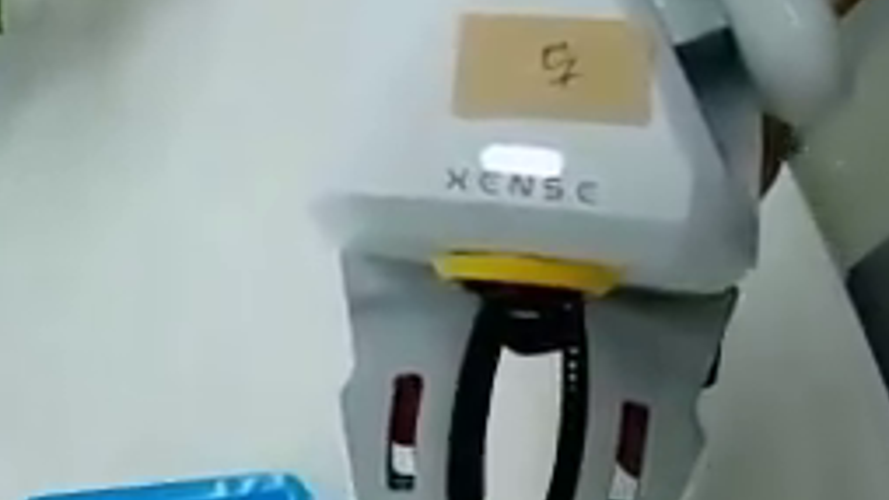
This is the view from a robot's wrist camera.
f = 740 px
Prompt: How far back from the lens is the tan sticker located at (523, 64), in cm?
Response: 9.3 centimetres

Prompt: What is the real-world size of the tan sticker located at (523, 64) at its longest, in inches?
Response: 1.0 inches

